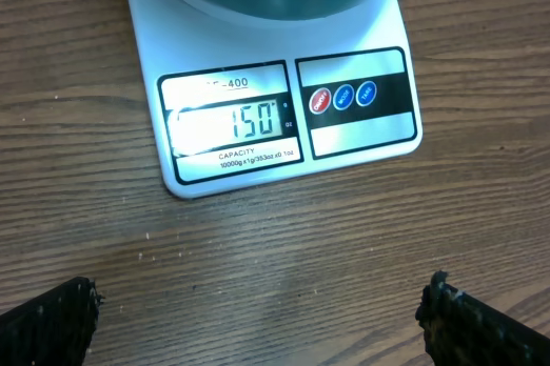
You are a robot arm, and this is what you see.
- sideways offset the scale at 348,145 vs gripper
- Right: 4.7 centimeters.
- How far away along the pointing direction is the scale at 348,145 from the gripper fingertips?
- About 11.1 centimeters.
